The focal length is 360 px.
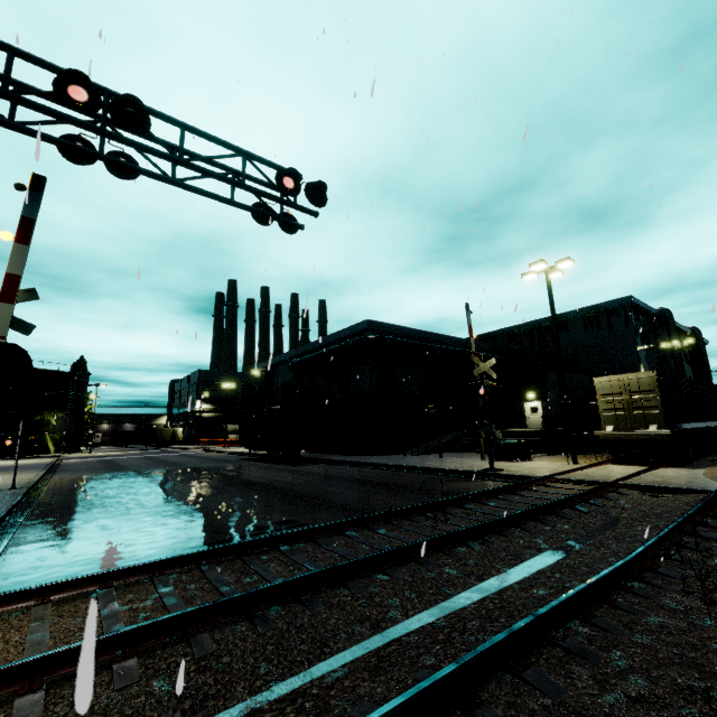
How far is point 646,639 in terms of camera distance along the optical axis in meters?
3.60

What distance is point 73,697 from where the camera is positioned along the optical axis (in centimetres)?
303

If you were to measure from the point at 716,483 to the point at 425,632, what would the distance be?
12.3 m

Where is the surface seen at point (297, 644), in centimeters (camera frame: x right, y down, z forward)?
(-64, 302, 379)

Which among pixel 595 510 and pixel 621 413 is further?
pixel 621 413

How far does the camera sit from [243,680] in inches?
130

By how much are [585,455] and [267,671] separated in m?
24.9

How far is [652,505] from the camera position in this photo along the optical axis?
9398 millimetres

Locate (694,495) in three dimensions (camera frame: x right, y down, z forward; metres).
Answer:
(9.23, 3.77, 9.86)

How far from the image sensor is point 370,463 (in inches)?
837

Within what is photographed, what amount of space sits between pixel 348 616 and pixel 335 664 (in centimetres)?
78

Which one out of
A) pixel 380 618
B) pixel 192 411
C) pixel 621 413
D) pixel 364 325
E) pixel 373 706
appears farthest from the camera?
pixel 192 411

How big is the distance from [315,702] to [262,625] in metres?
1.29

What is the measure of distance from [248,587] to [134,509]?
859cm

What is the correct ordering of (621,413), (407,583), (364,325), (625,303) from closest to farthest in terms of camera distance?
(407,583), (621,413), (364,325), (625,303)

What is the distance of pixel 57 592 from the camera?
4.79 metres

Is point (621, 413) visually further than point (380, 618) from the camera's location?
Yes

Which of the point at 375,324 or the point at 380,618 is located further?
the point at 375,324

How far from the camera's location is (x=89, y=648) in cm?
57

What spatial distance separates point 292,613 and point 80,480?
72.2 ft

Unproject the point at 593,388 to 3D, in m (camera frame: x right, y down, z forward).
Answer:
(23.34, 2.95, 35.66)

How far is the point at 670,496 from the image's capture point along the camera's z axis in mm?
10195

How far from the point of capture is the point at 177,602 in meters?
4.66
